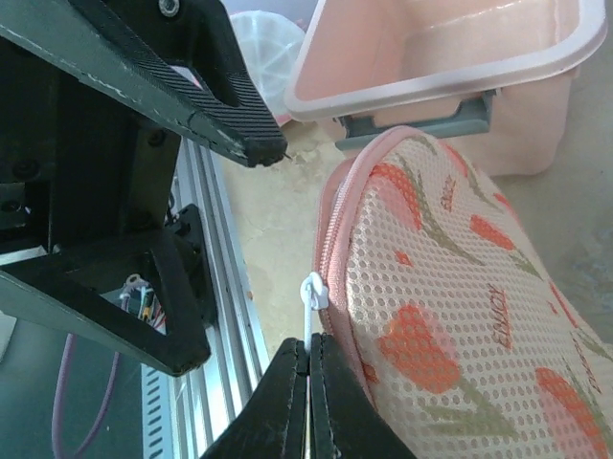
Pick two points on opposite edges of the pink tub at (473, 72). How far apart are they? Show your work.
True size ≈ 19.8 cm
Edges: (288, 87), (569, 87)
Size in the image = 569 - 288 = 281 px
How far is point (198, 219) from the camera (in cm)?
52.1
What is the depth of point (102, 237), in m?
0.155
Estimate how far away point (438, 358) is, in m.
0.100
